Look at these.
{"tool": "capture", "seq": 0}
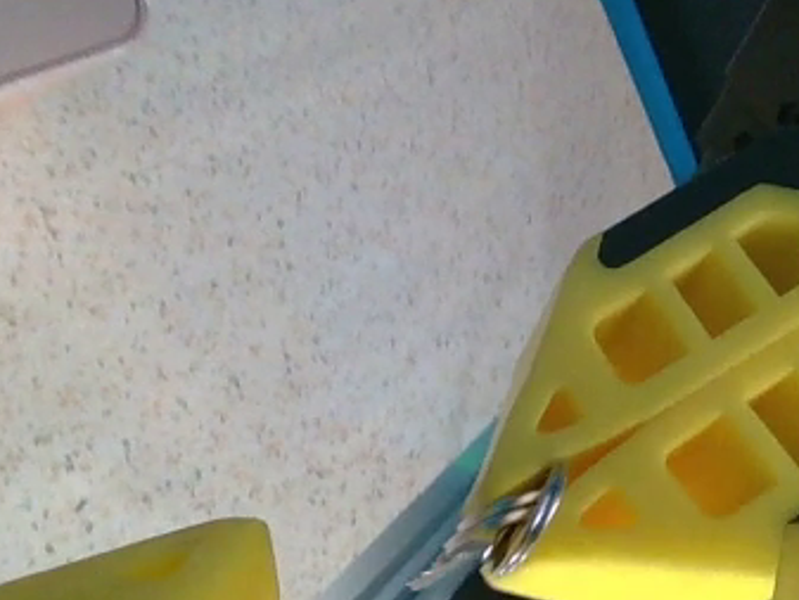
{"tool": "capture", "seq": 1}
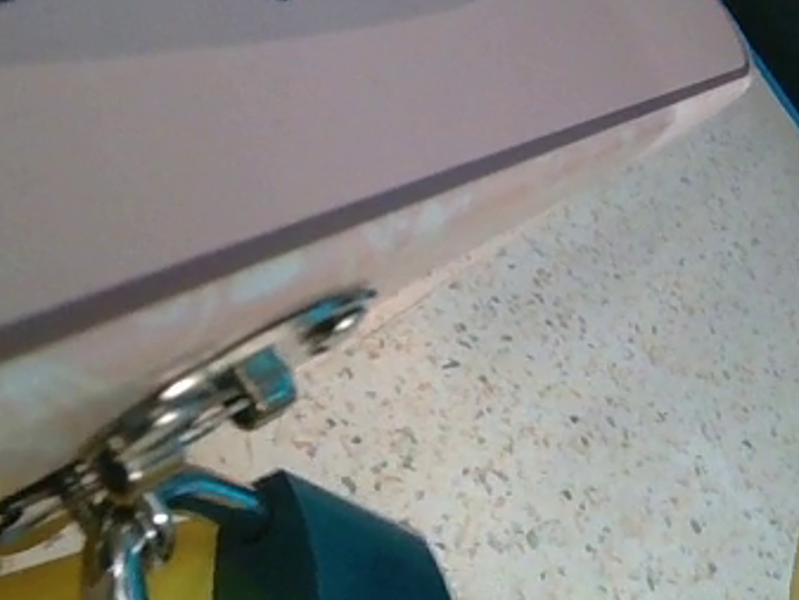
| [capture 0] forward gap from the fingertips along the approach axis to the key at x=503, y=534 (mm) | 16 |
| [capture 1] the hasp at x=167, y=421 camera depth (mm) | 64 |
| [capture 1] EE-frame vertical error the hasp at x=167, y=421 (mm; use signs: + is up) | 32 |
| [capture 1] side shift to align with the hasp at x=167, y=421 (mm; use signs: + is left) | 25 |
